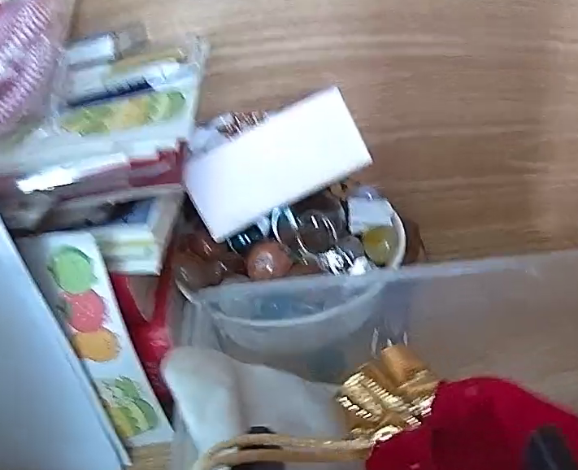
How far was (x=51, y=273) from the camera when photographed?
161 mm

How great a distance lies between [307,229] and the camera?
0.215 m

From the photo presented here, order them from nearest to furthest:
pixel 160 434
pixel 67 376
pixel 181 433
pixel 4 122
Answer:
pixel 181 433 < pixel 4 122 < pixel 67 376 < pixel 160 434

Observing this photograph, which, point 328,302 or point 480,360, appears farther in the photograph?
point 480,360

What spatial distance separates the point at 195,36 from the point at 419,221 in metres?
0.170

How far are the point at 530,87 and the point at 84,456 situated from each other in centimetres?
29.8

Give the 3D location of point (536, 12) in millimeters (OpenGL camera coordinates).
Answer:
(125, 127, -230)

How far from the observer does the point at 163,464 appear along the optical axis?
7.91 inches

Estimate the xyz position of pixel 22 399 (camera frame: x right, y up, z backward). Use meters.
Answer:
(-0.113, -0.060, -0.176)

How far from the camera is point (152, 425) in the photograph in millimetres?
203

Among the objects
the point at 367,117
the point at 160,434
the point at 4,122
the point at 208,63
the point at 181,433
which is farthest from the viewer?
the point at 367,117

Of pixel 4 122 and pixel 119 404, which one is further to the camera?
pixel 119 404

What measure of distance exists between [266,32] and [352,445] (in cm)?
19.5

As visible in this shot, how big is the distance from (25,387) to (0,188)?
0.080 metres

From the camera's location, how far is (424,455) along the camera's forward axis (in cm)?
11.3

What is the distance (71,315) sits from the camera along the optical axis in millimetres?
169

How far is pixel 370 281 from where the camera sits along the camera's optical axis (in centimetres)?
17.7

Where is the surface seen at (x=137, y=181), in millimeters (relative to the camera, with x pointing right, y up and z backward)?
(-52, 19, -164)

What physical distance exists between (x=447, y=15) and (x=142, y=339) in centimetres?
20.9

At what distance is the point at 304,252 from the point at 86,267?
91 mm

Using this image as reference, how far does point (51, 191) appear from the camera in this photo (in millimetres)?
148

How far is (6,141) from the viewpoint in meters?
0.150
